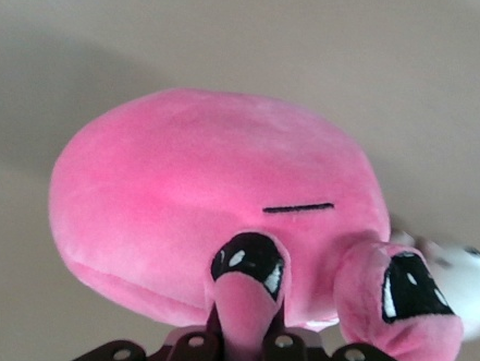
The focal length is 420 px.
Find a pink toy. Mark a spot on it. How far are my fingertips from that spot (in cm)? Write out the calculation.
Where the fingertips would meet: at (250, 325), depth ≈ 16.4 cm
Pink toy: at (197, 200), depth ≈ 18.1 cm
Ahead = object depth - fingertip depth = 18.1 - 16.4 = 1.7 cm
Right of the fingertips ≈ -2.4 cm
Down from the fingertips ≈ -4.8 cm
Straight-line distance = √(ahead² + right² + down²) = √(1.7² + (-2.4)² + (-4.8)²) = 5.6 cm
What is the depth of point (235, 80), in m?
0.517
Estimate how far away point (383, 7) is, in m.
0.533
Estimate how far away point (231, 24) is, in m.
0.499
